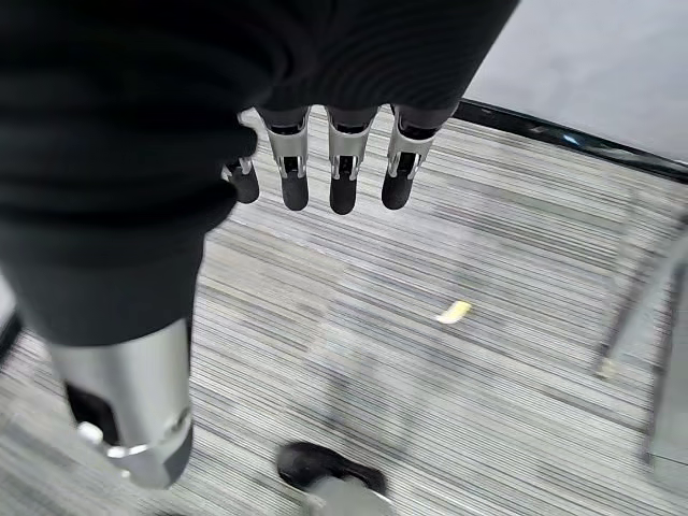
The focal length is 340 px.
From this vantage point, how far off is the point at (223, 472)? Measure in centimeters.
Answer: 58.0 cm
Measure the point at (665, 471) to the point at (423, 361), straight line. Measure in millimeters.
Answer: 410 mm
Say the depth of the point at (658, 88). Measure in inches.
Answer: 20.7 in
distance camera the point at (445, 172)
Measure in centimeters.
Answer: 68.6 cm
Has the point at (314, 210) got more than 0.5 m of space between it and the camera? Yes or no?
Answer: yes
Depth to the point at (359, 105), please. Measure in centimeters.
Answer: 9.8 cm
